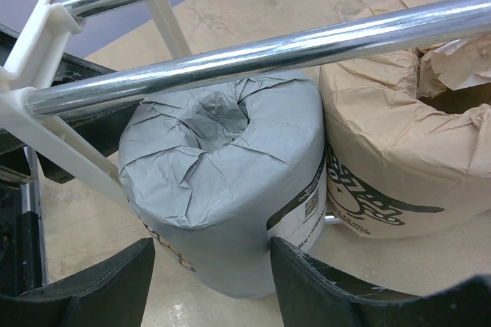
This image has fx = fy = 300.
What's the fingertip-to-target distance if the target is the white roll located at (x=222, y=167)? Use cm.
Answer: Something like 4.5 centimeters.
